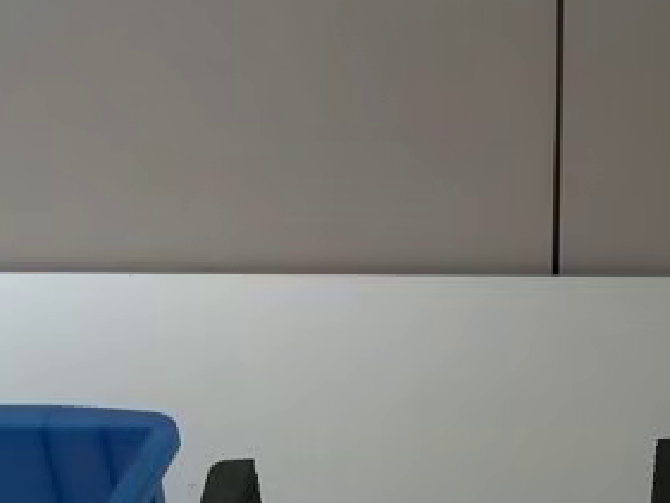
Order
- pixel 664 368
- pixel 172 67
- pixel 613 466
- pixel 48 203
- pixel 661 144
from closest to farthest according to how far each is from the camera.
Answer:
pixel 613 466 → pixel 664 368 → pixel 661 144 → pixel 172 67 → pixel 48 203

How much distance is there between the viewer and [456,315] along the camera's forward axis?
21.70 inches

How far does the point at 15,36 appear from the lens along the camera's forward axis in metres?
0.599

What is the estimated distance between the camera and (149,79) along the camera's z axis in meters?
0.594

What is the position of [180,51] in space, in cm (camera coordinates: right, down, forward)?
(-9.3, -12.2, 58.1)

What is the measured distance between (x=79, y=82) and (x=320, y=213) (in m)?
0.171

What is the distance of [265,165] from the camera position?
602 mm

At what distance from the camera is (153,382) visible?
515 millimetres

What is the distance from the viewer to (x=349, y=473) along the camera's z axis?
428 millimetres

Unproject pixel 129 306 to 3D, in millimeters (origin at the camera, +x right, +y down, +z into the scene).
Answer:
(-125, 34, 597)

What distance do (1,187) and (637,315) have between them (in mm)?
419

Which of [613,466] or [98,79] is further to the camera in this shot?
[98,79]

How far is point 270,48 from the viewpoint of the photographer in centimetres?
56.9

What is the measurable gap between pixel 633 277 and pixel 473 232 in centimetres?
10.5

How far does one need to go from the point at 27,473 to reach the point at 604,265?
1.199 ft

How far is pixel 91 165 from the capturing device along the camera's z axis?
62.6 centimetres

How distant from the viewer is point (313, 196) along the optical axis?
1.984 feet

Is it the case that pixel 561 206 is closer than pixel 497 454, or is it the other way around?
pixel 497 454

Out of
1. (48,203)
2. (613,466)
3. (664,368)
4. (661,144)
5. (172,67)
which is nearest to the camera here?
(613,466)

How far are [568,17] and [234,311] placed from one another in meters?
0.264

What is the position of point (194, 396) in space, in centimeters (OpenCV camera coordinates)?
(-7.2, 7.6, 49.9)

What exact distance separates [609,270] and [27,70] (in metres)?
0.387

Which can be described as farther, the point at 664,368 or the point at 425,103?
the point at 425,103
